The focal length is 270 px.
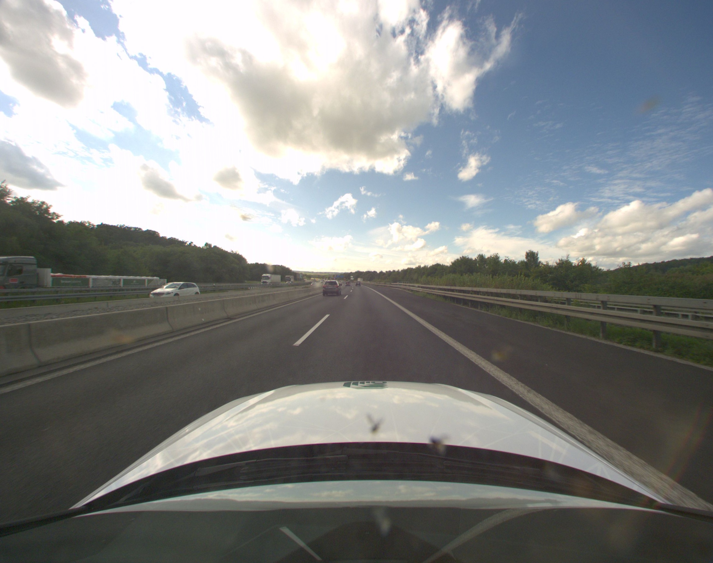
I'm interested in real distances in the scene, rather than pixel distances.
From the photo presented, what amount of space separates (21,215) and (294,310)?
1560 inches

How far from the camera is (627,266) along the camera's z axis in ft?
82.4

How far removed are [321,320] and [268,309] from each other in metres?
6.13

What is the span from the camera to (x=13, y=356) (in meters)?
4.82

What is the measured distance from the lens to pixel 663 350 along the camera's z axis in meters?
5.90

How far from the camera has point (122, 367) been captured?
500 centimetres

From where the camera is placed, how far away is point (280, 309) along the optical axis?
15.2 meters

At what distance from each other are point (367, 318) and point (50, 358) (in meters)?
8.49

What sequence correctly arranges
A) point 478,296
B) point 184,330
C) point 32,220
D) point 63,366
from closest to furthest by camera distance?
point 63,366 → point 184,330 → point 478,296 → point 32,220

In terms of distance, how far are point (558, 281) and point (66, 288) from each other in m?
50.5

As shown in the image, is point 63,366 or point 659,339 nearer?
point 63,366

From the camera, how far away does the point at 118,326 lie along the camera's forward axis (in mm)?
6972

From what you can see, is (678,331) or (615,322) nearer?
(678,331)

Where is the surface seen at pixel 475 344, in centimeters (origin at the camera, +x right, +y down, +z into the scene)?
(268, 151, 628)

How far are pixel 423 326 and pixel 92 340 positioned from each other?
8705mm

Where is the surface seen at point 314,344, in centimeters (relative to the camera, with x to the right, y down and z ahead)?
(-116, 157, 654)

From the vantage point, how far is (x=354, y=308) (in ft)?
50.4

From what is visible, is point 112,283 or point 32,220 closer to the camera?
point 112,283

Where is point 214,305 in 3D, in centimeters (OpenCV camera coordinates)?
(-629, 105, 1142)

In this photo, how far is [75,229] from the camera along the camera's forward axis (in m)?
41.2

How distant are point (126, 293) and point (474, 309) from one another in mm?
29460

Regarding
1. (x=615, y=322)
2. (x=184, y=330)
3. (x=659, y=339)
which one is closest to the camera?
(x=659, y=339)

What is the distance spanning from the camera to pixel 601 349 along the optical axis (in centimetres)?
568
